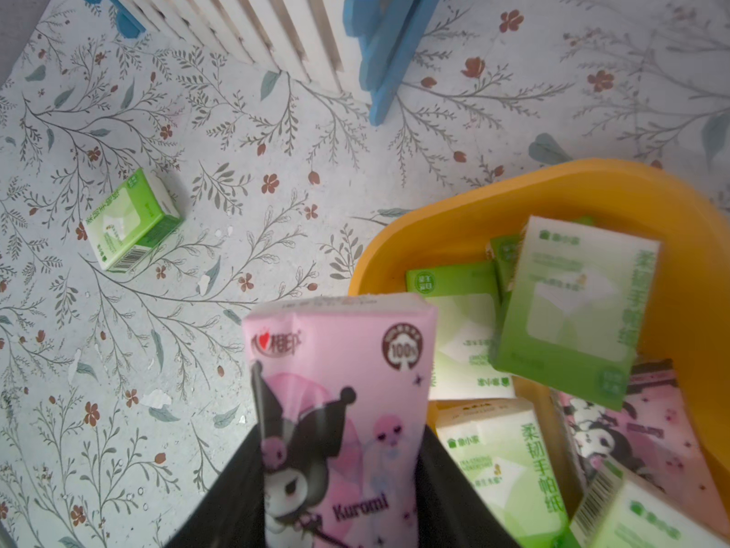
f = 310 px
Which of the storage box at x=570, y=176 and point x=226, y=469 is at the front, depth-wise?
Point x=226, y=469
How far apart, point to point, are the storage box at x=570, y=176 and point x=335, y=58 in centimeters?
Roughly 16.9 cm
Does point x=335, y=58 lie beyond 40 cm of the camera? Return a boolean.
False
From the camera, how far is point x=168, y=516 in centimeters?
Roughly 23.3 cm
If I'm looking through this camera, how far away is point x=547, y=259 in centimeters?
Roughly 15.3 cm
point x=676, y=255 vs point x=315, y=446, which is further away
Point x=676, y=255
